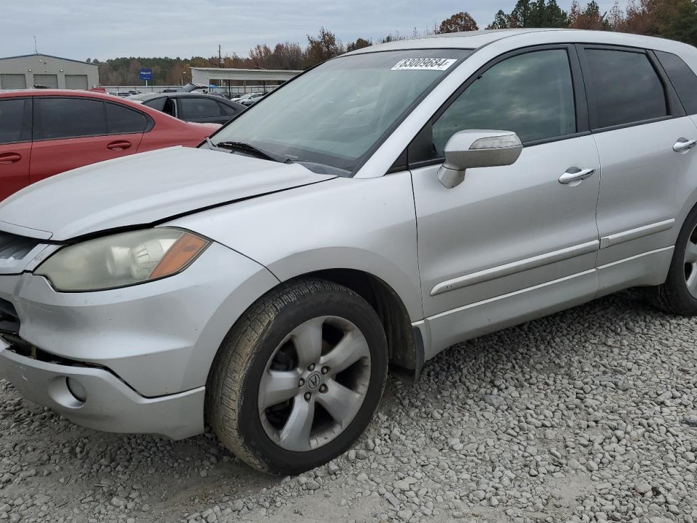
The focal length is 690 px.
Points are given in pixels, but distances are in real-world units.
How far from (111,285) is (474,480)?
1.55 m

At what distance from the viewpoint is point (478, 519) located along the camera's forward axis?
8.06ft

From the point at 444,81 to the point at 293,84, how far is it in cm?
119

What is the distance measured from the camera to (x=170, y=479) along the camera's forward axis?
2.77m

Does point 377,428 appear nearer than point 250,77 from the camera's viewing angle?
Yes

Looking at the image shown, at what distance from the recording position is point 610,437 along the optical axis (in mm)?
2968

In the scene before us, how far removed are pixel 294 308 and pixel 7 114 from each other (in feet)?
16.6

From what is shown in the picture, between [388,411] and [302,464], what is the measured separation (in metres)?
0.68

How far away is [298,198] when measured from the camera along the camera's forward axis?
101 inches

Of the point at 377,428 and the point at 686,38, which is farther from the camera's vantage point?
the point at 686,38

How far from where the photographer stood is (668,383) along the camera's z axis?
11.3 ft

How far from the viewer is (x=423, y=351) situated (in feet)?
9.64

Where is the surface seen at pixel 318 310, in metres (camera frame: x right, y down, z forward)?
(-0.11, 0.18, 2.55)

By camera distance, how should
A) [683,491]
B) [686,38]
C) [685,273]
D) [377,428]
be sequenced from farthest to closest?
[686,38]
[685,273]
[377,428]
[683,491]

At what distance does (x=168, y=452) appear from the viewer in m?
2.95

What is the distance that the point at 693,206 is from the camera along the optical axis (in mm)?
3919

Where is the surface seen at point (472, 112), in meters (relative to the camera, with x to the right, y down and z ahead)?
(0.56, -0.67, 3.08)

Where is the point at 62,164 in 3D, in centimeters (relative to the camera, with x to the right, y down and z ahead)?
(-265, -90, 639)

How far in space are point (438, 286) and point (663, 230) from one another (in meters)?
1.64

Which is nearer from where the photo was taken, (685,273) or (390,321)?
(390,321)

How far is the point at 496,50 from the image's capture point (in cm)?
321

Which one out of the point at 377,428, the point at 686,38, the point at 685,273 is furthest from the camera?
the point at 686,38

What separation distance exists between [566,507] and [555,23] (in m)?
71.9
